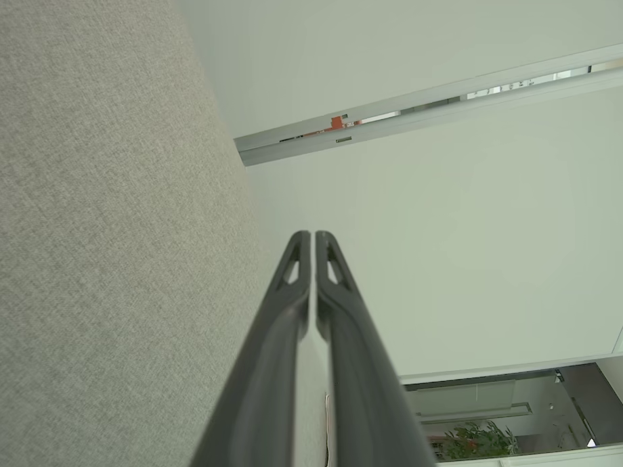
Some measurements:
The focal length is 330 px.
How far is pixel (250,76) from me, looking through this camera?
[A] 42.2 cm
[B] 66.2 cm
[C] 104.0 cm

[B]

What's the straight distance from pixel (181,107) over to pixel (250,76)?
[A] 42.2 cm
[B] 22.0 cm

[A]

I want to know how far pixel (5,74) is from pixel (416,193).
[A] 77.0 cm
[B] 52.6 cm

[A]

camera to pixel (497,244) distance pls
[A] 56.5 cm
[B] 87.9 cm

[B]

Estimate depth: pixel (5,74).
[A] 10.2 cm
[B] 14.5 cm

[B]

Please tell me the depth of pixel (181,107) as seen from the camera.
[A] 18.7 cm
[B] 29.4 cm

[B]

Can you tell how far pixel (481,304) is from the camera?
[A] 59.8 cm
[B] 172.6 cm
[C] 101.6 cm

[C]

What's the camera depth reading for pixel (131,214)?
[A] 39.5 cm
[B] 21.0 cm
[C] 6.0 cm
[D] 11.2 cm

[B]

